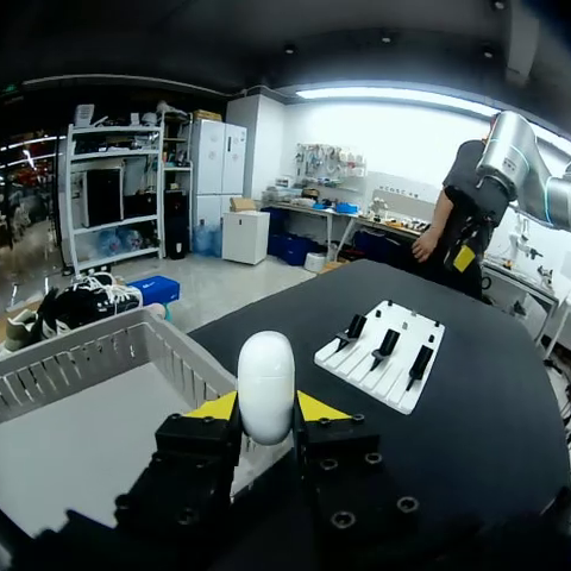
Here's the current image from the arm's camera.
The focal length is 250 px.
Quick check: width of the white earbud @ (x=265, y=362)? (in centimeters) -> Somewhere near 2.4cm.
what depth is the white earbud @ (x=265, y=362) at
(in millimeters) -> 104mm.
